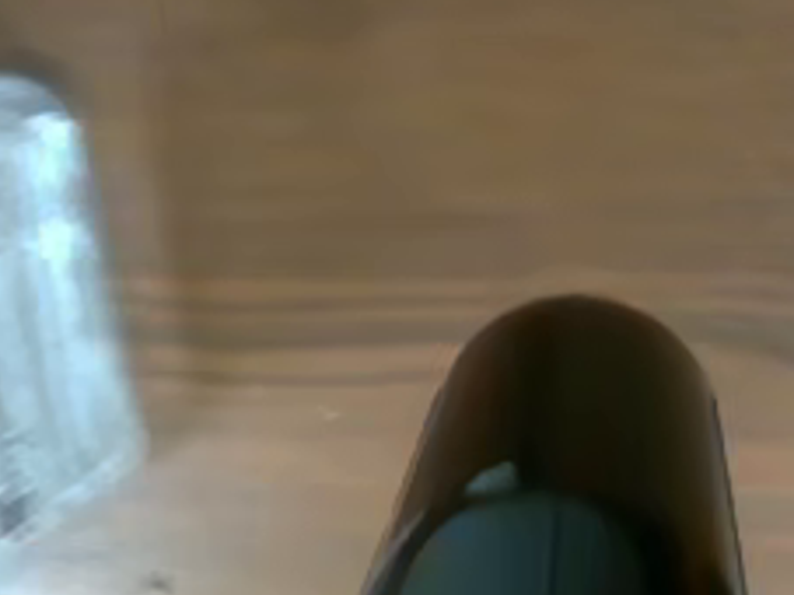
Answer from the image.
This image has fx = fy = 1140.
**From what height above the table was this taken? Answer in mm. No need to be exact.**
The camera is at 252 millimeters.

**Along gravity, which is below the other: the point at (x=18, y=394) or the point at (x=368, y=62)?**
The point at (x=368, y=62) is lower.

